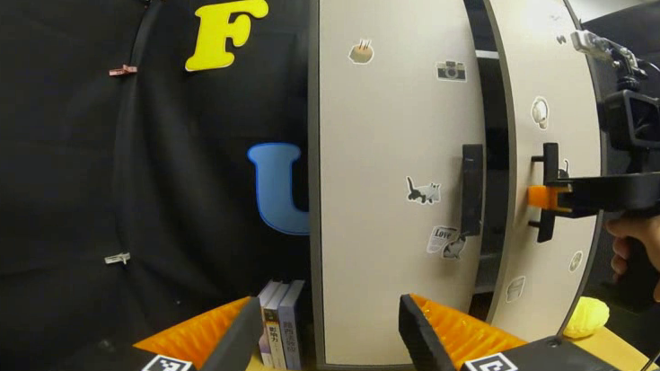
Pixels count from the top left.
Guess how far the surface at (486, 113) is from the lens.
roughly 39.6 cm

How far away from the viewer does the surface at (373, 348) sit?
roughly 47.5 cm

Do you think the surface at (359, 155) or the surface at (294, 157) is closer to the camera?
the surface at (359, 155)

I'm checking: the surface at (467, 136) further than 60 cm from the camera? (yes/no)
no

